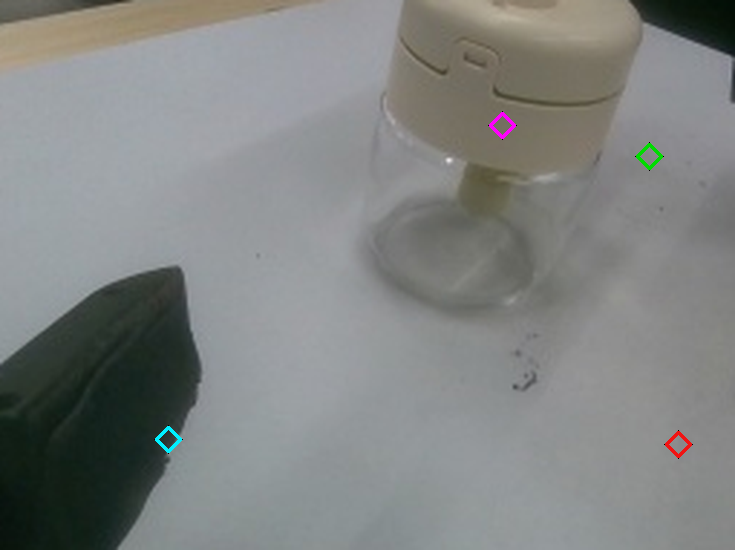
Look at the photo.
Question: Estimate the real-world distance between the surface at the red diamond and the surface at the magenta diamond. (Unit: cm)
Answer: ~12.7 centimeters

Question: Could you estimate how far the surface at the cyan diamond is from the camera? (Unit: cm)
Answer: ~8.2 centimeters

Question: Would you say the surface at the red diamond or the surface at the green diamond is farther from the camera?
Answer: The surface at the green diamond

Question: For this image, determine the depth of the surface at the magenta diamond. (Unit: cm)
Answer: ~18.5 centimeters

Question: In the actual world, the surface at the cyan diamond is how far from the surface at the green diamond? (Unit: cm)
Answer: ~34.9 centimeters

